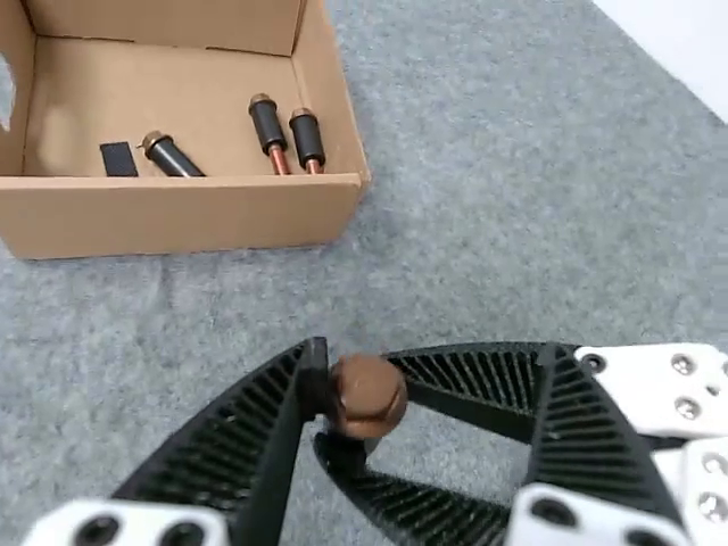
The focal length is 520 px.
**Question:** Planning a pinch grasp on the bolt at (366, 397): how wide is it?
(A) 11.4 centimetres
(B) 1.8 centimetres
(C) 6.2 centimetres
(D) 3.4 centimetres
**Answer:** B

